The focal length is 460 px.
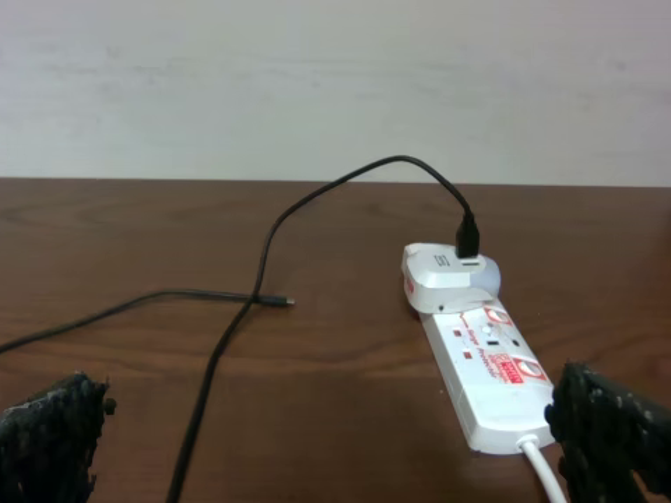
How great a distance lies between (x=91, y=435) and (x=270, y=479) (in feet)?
0.635

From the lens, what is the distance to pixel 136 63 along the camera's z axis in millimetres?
523

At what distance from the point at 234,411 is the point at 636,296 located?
0.378m

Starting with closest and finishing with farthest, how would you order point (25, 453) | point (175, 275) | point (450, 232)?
point (25, 453), point (175, 275), point (450, 232)

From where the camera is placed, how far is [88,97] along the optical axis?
1.764 feet

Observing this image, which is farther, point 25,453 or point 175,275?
point 175,275

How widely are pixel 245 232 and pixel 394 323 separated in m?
0.205

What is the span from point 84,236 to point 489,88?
0.510 m

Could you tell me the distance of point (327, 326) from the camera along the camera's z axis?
37.3cm

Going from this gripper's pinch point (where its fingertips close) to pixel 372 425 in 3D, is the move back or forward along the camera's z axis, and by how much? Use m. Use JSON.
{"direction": "forward", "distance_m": 0.198}

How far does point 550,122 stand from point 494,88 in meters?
0.095

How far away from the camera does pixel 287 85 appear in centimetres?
55.3

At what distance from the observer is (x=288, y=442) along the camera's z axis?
0.278 metres

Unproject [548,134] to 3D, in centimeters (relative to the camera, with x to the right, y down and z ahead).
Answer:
(28.4, -15.6, 61.6)

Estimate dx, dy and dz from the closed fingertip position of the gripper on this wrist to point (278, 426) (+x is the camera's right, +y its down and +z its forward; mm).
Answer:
(-32, 77, 192)

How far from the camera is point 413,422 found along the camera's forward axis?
0.971 ft

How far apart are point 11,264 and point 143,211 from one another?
5.80 inches

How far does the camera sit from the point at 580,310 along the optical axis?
0.408m

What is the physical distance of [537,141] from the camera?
0.619 metres

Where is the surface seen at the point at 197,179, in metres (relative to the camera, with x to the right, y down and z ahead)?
(-0.187, -0.098, 0.607)

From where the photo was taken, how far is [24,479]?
68 mm

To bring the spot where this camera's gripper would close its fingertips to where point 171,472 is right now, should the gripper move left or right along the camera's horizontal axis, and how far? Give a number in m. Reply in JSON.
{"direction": "left", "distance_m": 0.090}

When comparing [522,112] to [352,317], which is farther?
[522,112]

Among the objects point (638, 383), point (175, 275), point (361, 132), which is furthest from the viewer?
point (361, 132)

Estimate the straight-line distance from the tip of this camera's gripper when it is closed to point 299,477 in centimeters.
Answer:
19.0

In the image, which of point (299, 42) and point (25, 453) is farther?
point (299, 42)

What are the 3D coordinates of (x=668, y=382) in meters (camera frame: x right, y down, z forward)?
(0.244, 0.096, 0.340)
